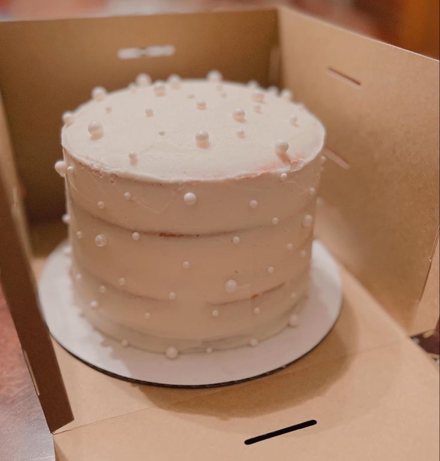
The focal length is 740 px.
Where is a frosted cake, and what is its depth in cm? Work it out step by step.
Position in the image: (190, 212)
Edges: (185, 351), (194, 81)
Span in pixels = √((194 - 185)² + (351 - 81)²) = 270 px
True span ≈ 16.4 cm
Depth = focal length · true span / span in pixels = 740 · 16.4 / 270 = 44.9 cm
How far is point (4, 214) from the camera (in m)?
0.357
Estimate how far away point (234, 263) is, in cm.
44.5
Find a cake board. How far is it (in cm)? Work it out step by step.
Position in the image: (199, 362)
Edges: (52, 336), (330, 328)
Span in pixels = √((330 - 52)² + (336 - 328)²) = 278 px
True span ≈ 18.1 cm
Depth = focal length · true span / span in pixels = 740 · 18.1 / 278 = 48.2 cm
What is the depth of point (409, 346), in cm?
50.3
